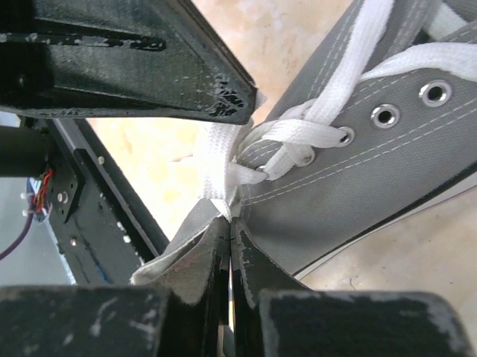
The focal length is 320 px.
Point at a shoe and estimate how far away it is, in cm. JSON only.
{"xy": [412, 111], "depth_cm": 11.1}
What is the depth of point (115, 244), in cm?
32.0
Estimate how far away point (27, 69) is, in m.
0.105
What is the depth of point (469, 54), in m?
0.092
